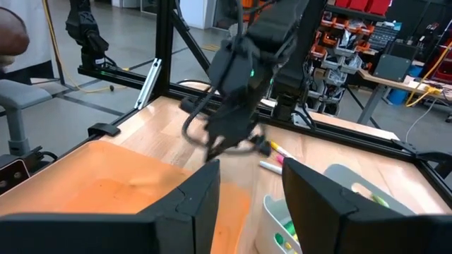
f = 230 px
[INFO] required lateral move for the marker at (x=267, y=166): right
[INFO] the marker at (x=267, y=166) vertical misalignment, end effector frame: 18.2 centimeters down
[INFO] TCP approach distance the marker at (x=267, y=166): 31.5 centimeters
